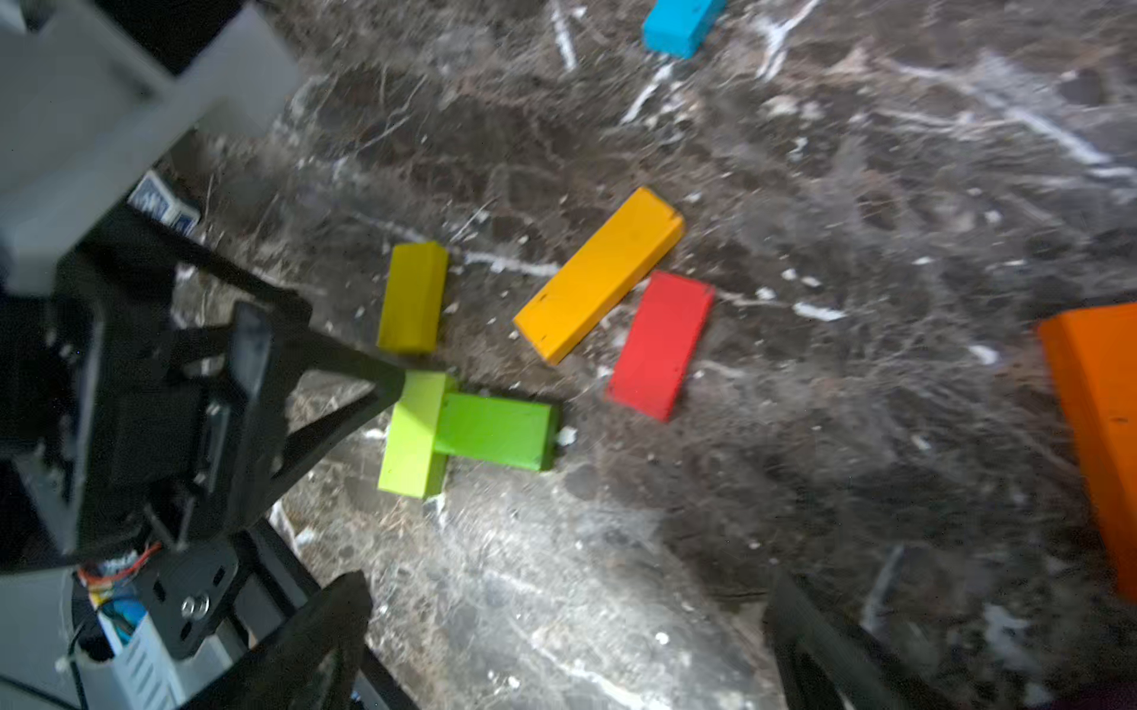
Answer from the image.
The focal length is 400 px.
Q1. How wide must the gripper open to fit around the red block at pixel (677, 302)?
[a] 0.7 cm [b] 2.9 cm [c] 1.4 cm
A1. b

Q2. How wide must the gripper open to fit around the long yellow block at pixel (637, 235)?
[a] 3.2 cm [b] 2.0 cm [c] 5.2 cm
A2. a

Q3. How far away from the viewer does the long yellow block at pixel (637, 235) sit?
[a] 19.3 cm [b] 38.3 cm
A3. a

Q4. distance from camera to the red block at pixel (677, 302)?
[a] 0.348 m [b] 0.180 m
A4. b

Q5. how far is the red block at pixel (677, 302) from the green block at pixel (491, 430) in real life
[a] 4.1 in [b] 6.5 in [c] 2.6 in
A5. a

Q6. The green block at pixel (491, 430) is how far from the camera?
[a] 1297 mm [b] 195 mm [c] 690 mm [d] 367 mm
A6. b

